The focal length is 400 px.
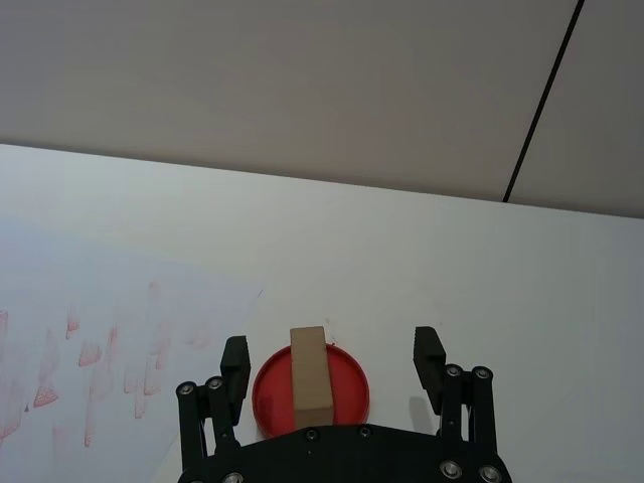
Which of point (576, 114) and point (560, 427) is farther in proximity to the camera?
point (576, 114)

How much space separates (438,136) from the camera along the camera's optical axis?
1.126 ft

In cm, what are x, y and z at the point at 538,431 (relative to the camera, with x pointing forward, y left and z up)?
(21.5, -12.0, -10.4)

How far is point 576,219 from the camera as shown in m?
0.344

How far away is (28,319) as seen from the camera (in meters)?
0.264

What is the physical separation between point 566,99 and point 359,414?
0.918ft

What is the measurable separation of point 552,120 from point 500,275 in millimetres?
133

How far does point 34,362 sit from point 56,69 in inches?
11.35

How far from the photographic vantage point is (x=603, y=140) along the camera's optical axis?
1.055ft

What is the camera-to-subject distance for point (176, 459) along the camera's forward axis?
0.659ft

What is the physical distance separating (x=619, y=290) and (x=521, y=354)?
0.351 ft

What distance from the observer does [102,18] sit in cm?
33.9

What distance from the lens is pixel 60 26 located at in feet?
1.153

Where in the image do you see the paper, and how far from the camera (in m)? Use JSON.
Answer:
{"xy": [102, 292], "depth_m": 0.282}

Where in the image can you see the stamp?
(309, 377)

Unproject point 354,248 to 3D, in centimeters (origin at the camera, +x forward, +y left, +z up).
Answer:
(32.0, -2.8, -0.5)

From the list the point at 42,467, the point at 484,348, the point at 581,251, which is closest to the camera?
the point at 42,467

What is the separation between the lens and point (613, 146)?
324mm
